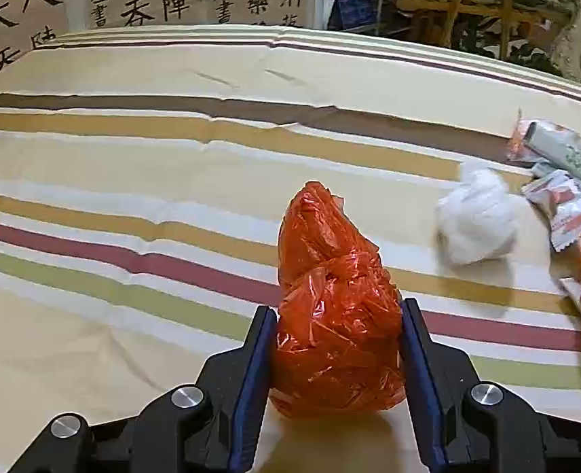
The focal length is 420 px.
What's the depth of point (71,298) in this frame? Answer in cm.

17.8 cm

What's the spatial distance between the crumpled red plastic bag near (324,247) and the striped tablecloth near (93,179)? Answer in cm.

17.7 cm

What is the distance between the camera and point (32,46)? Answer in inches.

26.2 in

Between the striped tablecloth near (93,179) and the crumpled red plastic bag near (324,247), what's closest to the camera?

the crumpled red plastic bag

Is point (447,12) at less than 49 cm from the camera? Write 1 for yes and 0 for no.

0

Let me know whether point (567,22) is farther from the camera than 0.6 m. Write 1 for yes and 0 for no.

1

